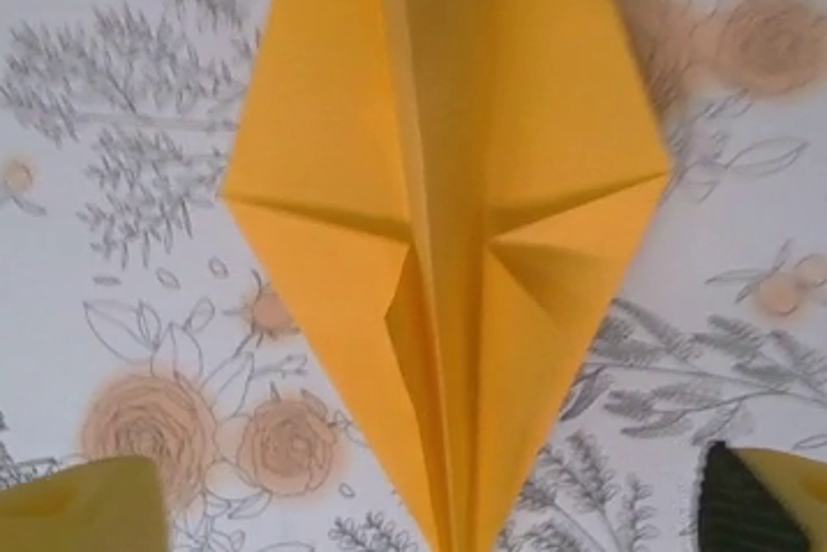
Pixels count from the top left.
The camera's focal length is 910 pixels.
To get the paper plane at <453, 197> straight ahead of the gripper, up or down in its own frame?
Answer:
down
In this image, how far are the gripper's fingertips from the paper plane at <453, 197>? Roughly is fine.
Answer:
14 cm
